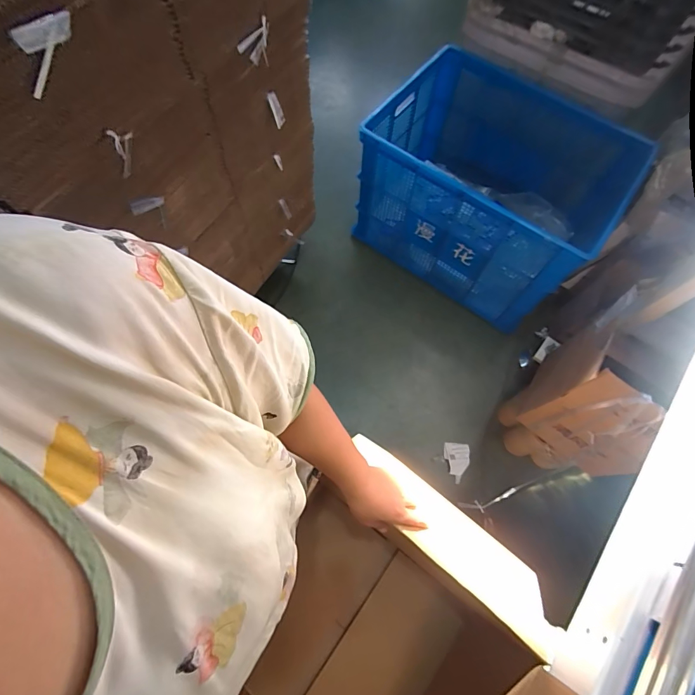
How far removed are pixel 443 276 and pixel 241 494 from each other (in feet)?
4.291

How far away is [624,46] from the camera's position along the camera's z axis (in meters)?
1.089

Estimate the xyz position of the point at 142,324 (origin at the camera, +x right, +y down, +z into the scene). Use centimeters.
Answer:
(-8.6, -0.9, 15.7)

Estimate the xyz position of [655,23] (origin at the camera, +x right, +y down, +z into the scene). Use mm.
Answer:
(843, -888, 1032)

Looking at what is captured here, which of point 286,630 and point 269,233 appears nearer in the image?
point 286,630

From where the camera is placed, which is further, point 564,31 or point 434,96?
point 434,96

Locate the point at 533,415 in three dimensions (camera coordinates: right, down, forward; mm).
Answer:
(506, 184, 1026)

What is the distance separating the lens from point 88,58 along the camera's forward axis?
453mm

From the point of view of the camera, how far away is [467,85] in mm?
1335

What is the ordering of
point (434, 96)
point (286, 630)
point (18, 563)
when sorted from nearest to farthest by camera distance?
point (18, 563)
point (286, 630)
point (434, 96)

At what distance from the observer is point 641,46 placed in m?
1.079

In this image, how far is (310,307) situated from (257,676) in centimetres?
104.2

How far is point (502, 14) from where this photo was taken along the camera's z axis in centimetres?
118.9

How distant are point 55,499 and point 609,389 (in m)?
0.936

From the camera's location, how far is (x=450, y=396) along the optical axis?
1.269 m

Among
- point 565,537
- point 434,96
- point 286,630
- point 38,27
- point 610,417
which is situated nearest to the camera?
point 38,27

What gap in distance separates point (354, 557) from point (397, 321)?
84.2cm

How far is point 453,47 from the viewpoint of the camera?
1243 millimetres

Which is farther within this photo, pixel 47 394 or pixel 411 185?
pixel 411 185

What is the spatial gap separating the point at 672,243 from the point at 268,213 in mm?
1102

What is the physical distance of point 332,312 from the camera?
4.625ft

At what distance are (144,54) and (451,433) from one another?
1.194 meters

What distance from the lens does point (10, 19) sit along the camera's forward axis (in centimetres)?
37.1
